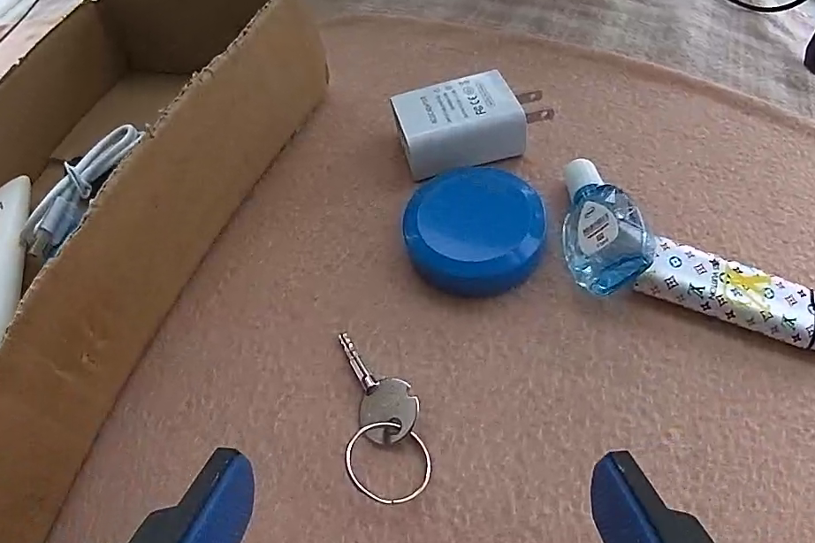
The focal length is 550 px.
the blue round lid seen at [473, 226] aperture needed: 0.047m.
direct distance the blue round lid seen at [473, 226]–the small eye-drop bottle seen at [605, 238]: 0.044m.
